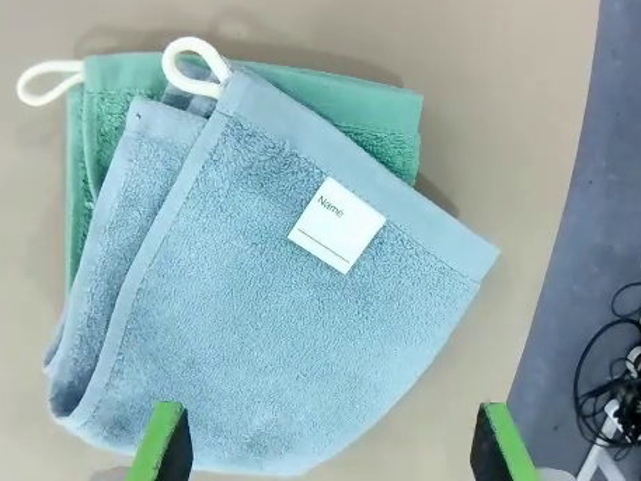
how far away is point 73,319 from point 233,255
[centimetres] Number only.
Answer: 8.4
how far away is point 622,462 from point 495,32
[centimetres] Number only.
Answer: 173.8
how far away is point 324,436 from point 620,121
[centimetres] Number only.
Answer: 124.2
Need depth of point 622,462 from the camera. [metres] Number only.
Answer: 1.414
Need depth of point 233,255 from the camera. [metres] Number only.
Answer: 0.228
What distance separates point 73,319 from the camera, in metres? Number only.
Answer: 0.222
